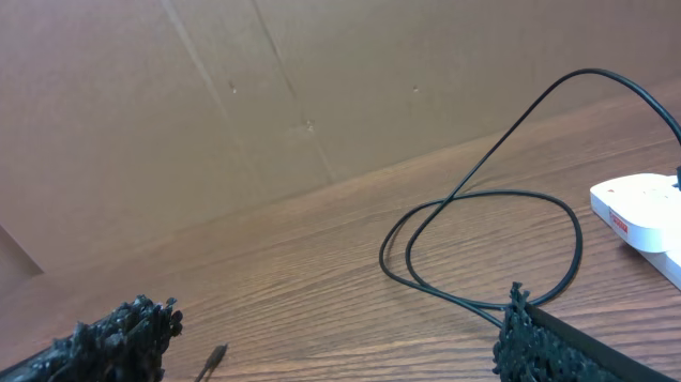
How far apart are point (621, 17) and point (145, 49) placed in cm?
74.7

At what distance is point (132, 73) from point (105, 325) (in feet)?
2.230

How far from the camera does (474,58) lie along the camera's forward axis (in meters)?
0.540

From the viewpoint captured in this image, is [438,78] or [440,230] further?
[438,78]

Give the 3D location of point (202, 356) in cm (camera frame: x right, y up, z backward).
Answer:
(-15.3, -18.4, -38.2)

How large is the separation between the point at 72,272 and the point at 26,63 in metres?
0.466

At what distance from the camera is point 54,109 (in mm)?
668

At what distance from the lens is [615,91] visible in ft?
1.760

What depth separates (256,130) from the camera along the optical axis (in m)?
0.637

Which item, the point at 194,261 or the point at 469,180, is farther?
the point at 194,261

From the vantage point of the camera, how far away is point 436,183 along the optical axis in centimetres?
51.5

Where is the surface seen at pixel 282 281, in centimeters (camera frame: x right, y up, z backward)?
(-7.5, -11.7, -44.7)

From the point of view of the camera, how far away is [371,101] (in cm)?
58.9

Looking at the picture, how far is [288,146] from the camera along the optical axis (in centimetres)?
64.3

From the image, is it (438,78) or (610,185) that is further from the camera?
(438,78)

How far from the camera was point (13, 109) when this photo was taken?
678mm

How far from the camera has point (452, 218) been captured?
0.425 metres

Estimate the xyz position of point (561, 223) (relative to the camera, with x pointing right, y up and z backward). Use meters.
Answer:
(0.223, -0.032, -0.350)

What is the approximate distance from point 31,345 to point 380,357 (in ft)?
2.040

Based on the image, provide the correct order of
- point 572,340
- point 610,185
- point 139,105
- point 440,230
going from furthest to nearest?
point 139,105, point 440,230, point 610,185, point 572,340

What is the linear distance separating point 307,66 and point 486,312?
45.6 cm

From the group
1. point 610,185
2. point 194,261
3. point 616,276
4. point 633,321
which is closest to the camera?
point 633,321

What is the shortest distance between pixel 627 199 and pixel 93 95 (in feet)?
2.652
